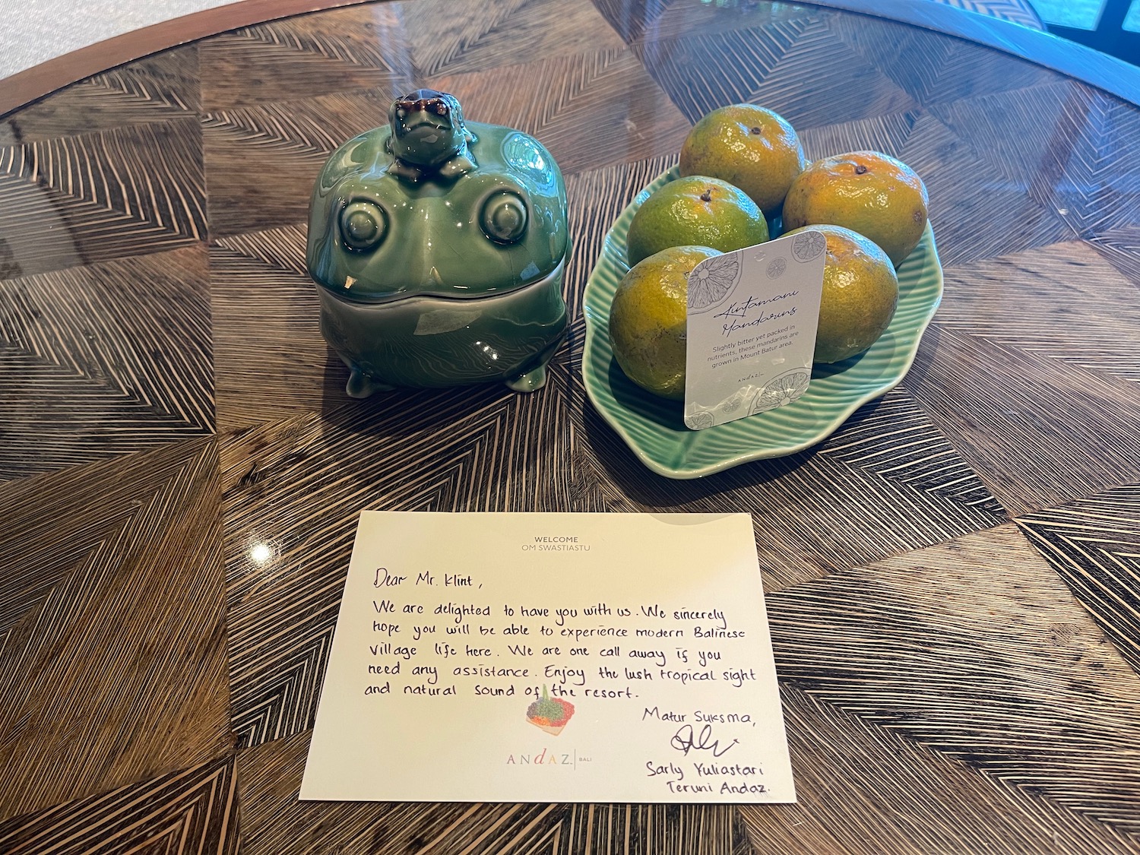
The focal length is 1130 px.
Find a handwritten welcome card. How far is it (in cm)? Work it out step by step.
Pixel: (551, 661)
Endpoints: (328, 665), (770, 661)
Size in the image = sqrt((770 - 328)^2 + (665 - 661)^2) = 442 px
Actual size ≈ 15.5 cm
Distance = focal length * actual size / size in the image = 1130 * 15.5 / 442 = 39.6 cm
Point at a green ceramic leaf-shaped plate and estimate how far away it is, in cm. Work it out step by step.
Pixel: (761, 429)
Endpoints: (586, 391), (914, 353)
Size in the image = sqrt((914 - 586)^2 + (391 - 353)^2) = 330 px
Actual size ≈ 13.4 cm
Distance = focal length * actual size / size in the image = 1130 * 13.4 / 330 = 45.9 cm
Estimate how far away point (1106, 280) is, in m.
0.536
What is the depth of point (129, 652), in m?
0.405
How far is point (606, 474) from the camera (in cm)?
45.4
